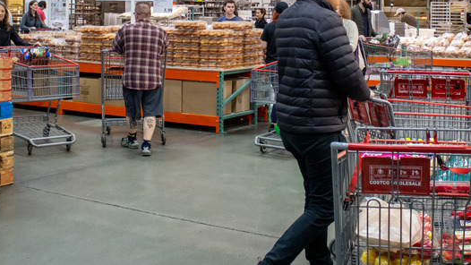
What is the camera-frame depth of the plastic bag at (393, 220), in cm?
257.8
